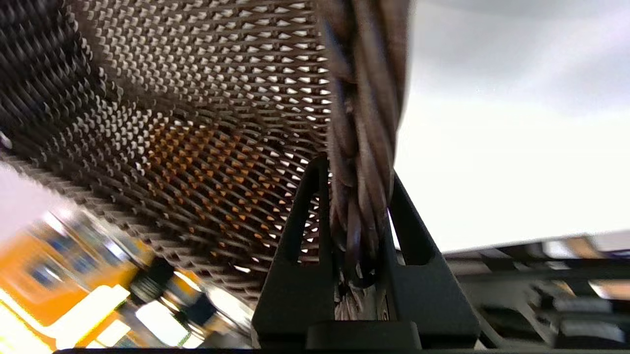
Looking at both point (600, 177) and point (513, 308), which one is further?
point (513, 308)

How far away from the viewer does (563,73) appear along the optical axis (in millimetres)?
216

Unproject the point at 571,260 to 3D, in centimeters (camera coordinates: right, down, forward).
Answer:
(23.7, 7.5, 29.2)

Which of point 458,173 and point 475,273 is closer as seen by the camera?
point 458,173

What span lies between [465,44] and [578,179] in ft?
0.459

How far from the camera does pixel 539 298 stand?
1.080ft

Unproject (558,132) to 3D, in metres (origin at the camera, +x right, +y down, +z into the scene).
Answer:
(0.184, -0.036, 0.239)

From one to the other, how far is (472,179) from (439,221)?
2.97 inches

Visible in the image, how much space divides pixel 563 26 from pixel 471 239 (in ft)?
0.727

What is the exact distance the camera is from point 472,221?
1.099 feet

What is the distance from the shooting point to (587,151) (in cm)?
23.5

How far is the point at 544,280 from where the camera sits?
1.053ft

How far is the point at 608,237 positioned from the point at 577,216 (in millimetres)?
27

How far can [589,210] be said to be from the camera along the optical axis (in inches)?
10.11

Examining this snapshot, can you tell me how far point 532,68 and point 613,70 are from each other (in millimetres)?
43

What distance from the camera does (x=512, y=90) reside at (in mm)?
240

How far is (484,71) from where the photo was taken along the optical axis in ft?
0.802

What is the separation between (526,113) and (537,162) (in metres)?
0.046

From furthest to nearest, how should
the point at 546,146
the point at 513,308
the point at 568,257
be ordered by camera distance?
the point at 513,308
the point at 568,257
the point at 546,146

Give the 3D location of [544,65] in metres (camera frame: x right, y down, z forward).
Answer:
(0.159, -0.079, 0.219)

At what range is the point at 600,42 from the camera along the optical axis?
0.196 metres

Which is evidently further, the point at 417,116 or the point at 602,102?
the point at 417,116

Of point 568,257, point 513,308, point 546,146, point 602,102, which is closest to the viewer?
point 602,102
